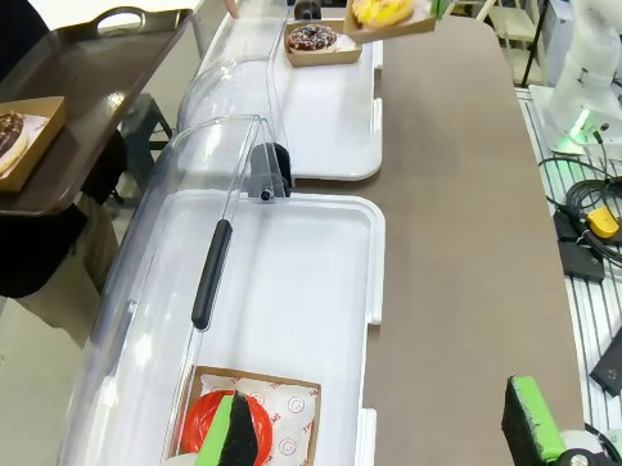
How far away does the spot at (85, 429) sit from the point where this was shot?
The spot at (85, 429) sits about 42.5 cm away.
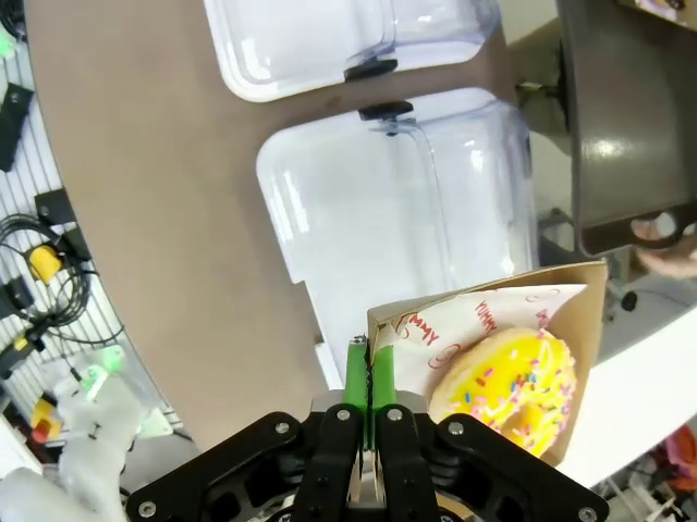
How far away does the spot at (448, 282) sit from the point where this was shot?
The spot at (448, 282) sits about 53.8 cm away.
